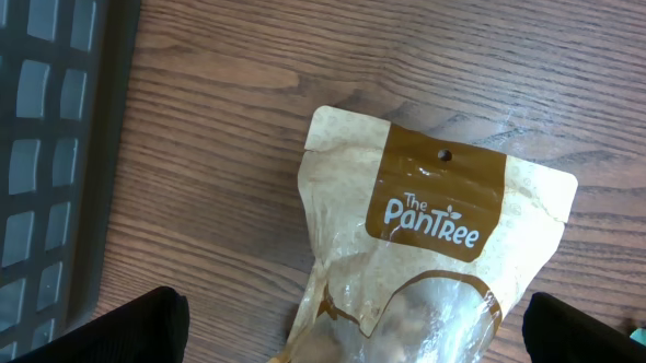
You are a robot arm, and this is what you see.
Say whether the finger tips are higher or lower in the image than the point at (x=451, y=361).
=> higher
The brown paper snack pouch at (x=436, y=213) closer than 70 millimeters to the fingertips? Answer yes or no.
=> no
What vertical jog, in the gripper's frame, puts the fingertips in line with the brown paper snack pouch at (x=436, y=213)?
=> 23 millimeters down
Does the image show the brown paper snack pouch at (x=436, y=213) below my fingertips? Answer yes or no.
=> no
